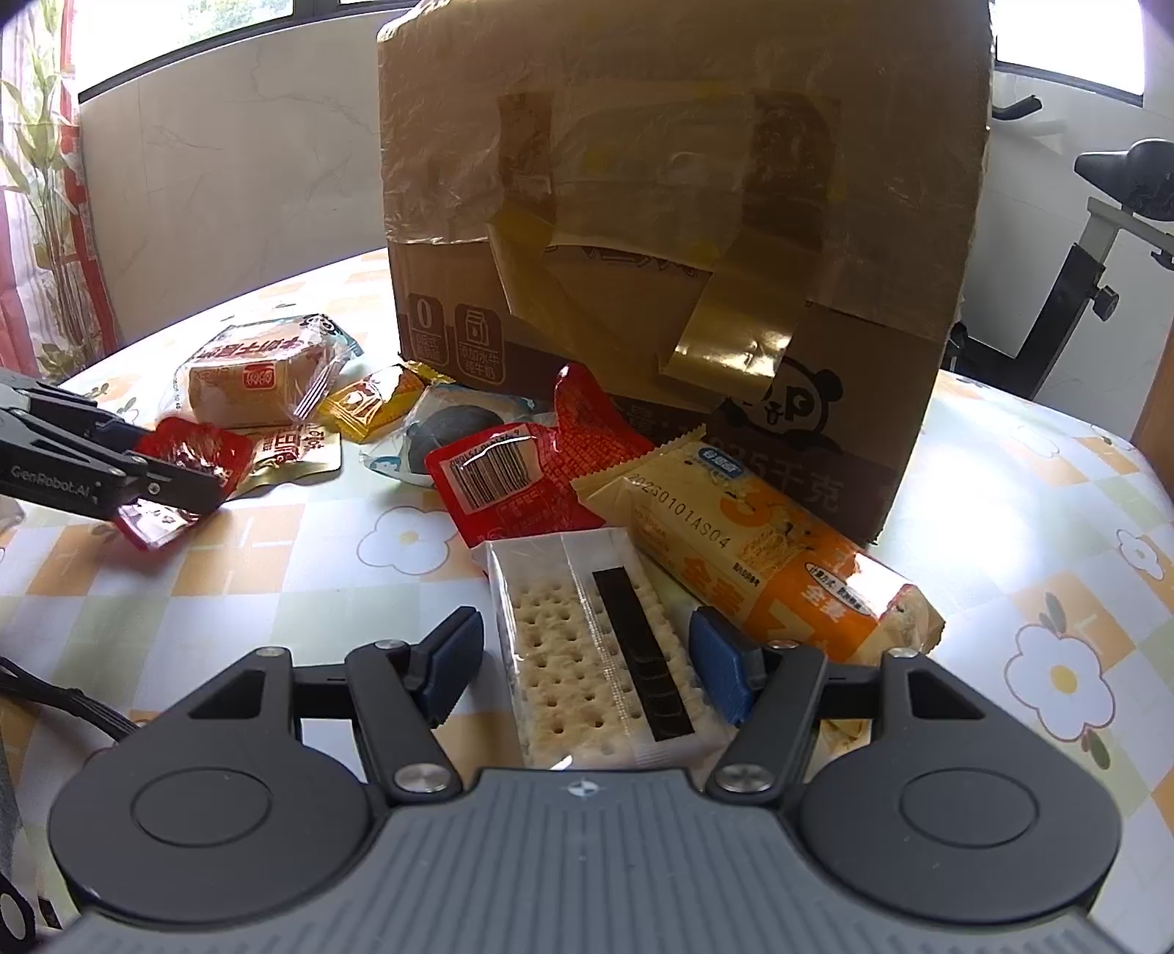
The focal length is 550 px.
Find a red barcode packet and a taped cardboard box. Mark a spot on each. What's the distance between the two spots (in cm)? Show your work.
Red barcode packet: at (503, 481), depth ~ 19.6 cm
Taped cardboard box: at (780, 164), depth ~ 14.5 cm
Offset in the image plane ~ 13.5 cm
Depth offset = 19.6 - 14.5 = 5.1 cm
Straight-line distance = sqrt(offset in the image plane**2 + depth offset**2) = sqrt(13.5**2 + 5.1**2) = 14.4 cm
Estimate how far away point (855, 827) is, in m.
0.045
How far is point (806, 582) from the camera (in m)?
0.138
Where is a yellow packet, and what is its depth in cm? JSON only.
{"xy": [739, 544], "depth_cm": 15.2}
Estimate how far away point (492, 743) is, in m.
0.135
